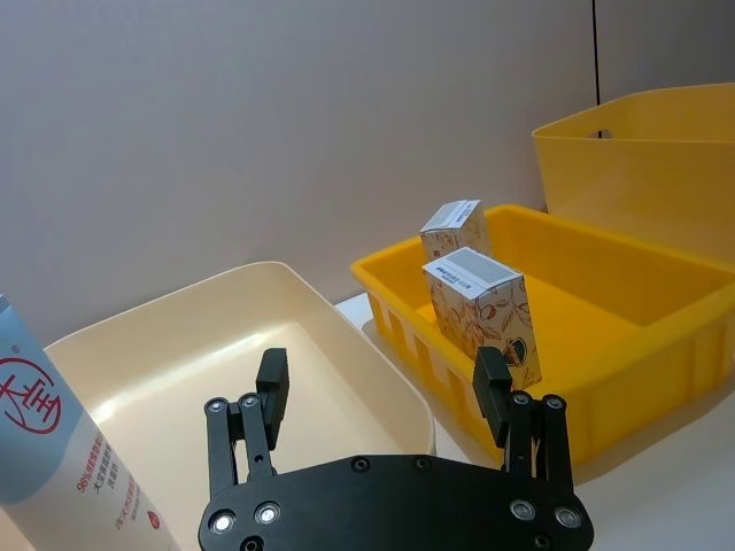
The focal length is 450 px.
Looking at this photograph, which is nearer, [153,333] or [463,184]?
[153,333]

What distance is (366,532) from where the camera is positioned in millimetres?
109

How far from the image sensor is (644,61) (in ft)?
1.868

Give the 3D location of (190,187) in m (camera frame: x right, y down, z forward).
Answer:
(-0.166, -0.085, 0.424)

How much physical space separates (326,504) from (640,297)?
0.988 feet

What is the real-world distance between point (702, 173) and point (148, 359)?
0.511 metres

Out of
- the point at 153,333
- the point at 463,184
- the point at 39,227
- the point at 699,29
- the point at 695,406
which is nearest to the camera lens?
the point at 695,406

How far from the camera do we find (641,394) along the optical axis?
244 mm

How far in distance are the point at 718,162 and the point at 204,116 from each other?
16.53 inches

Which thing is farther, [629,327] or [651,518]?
[629,327]

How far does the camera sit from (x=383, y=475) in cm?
12.4

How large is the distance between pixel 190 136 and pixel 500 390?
364mm

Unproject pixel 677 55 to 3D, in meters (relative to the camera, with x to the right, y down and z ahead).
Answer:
(0.406, -0.291, 0.585)

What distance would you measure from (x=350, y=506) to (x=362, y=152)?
0.405 m

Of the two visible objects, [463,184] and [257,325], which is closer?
[257,325]

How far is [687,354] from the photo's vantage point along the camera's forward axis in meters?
0.243

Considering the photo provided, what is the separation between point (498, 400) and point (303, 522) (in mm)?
83

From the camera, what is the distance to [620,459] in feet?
0.823

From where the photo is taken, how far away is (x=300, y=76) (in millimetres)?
427

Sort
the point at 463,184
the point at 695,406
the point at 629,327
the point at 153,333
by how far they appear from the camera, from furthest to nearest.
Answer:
the point at 463,184 > the point at 153,333 > the point at 629,327 > the point at 695,406

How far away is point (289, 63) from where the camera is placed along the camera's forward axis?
16.56 inches

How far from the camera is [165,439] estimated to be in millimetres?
370

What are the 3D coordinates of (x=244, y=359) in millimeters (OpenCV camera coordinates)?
(-121, 82, 448)
